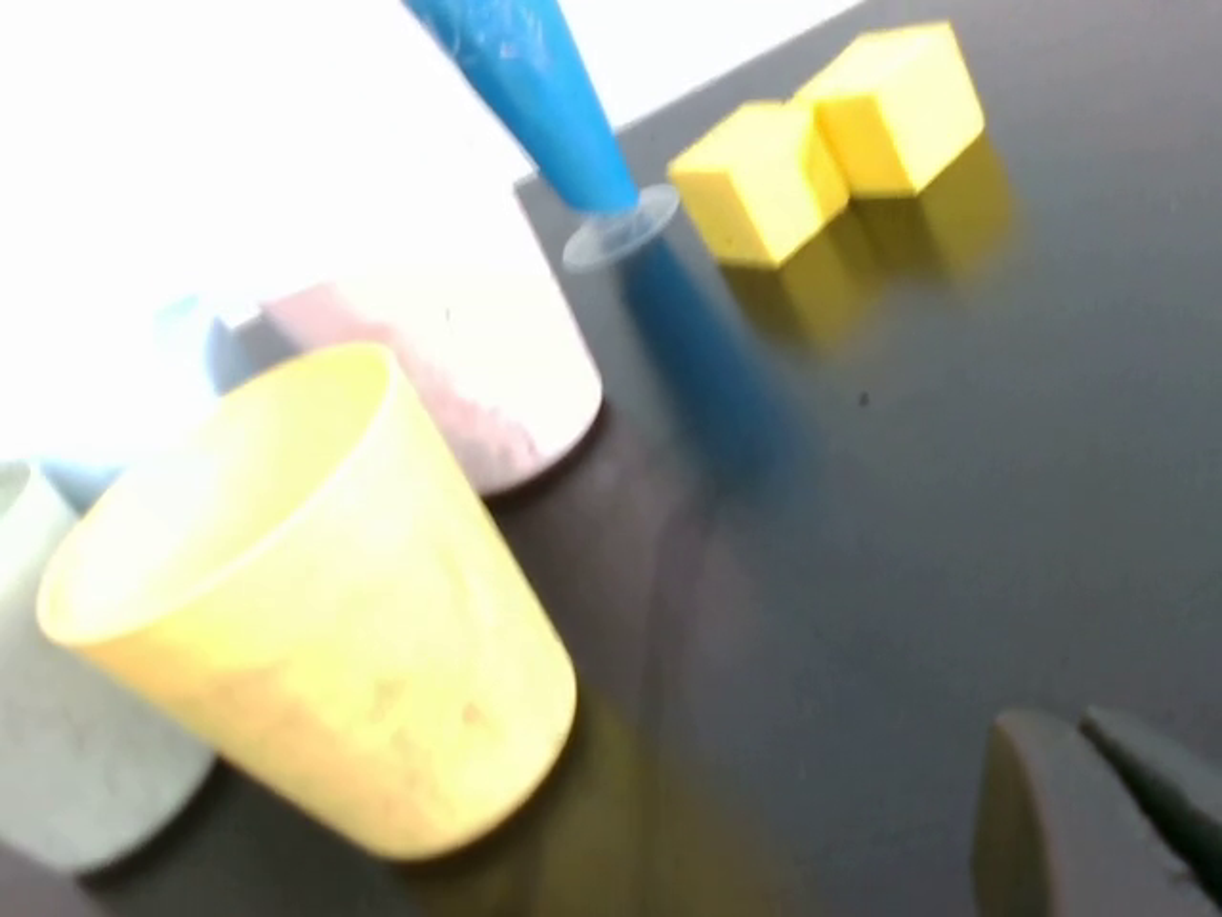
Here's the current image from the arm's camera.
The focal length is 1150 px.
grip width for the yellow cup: 0.066 m
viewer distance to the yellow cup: 0.189 m
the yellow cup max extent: 0.102 m
